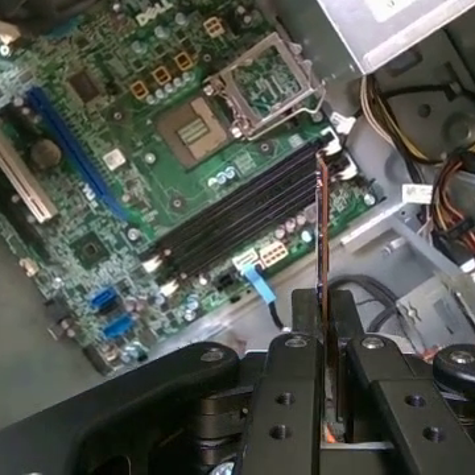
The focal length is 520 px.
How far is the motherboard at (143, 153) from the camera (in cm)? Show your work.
Physical span ≈ 24.7 cm
Edges: (7, 241), (299, 53)
Apparent span = sqrt((299 - 7)^2 + (241 - 53)^2) = 347 px
Distance = focal length * physical span / apparent span = 520 * 24.7 / 347 = 37.0 cm
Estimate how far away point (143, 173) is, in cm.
37.3
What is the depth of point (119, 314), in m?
0.38
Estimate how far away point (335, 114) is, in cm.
38.3
